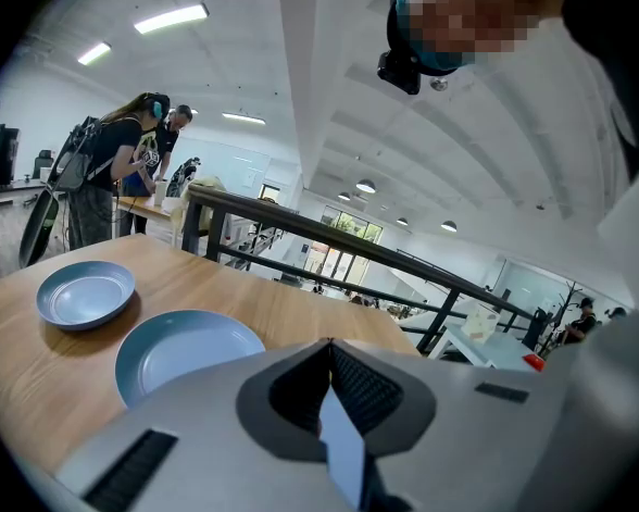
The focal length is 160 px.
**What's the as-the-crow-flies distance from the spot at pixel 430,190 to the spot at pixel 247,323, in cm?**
That's roughly 571.1 cm.

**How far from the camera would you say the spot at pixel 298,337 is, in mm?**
That's 376 mm.

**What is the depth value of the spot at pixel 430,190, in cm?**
Around 423.4 cm.

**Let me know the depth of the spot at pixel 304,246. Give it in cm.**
Maybe 540.3 cm.

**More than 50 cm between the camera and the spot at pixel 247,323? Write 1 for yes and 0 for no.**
0

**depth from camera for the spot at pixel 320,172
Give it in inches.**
223.8 in from the camera.

